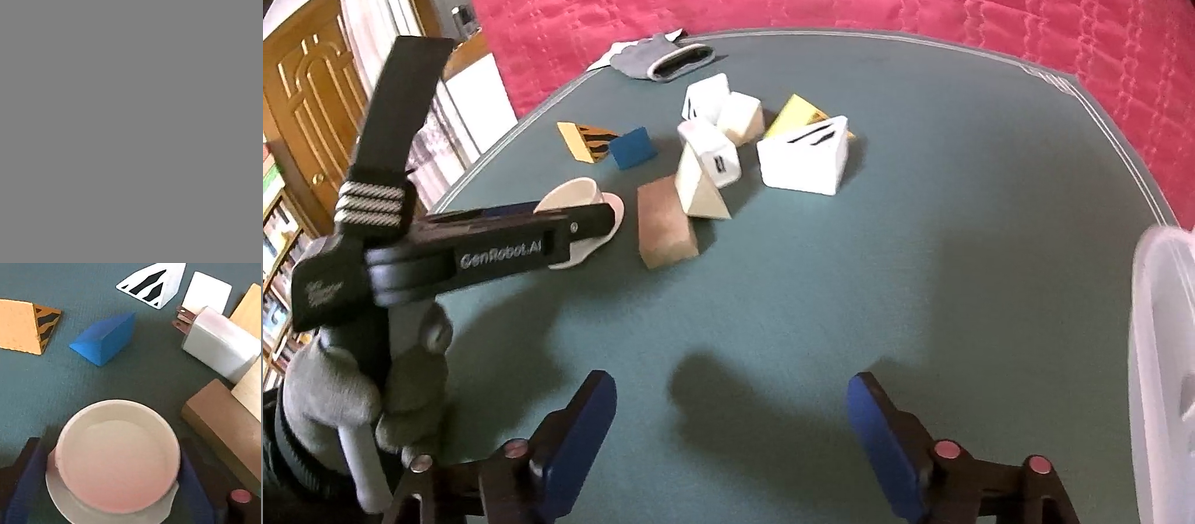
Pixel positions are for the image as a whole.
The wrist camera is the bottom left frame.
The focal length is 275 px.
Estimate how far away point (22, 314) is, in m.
0.137
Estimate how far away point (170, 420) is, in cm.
14.2
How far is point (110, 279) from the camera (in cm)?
21.8
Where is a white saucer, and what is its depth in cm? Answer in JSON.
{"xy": [110, 521], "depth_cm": 10.1}
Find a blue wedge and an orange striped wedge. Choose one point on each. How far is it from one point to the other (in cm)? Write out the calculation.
Blue wedge: pixel (104, 338), depth ≈ 14.4 cm
Orange striped wedge: pixel (21, 324), depth ≈ 14.3 cm
Offset across the image ≈ 4.6 cm
Depth offset = 14.4 − 14.3 = 0.1 cm
Straight-line distance = √(offset across the image² + depth offset²) = √(4.6² + 0.1²) = 4.6 cm
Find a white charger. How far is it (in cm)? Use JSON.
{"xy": [222, 343], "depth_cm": 14.7}
